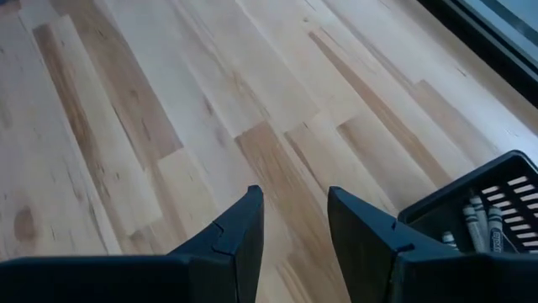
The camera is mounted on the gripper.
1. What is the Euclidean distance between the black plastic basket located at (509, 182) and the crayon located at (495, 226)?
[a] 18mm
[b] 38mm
b
